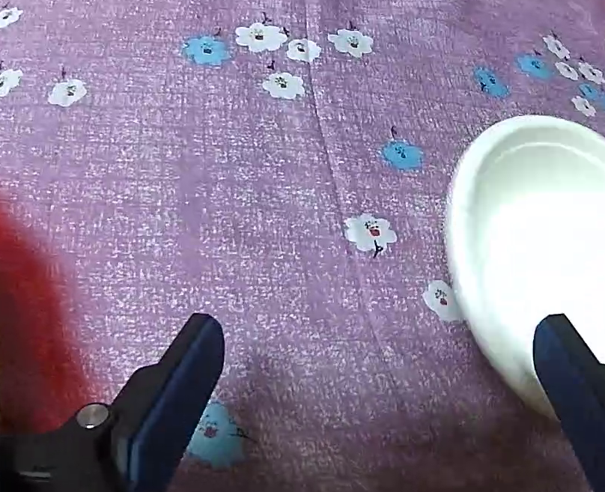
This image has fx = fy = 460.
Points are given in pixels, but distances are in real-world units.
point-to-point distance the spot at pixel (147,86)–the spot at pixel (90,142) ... 4 cm
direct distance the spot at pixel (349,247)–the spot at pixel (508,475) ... 11 cm
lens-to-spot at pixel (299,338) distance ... 16 cm
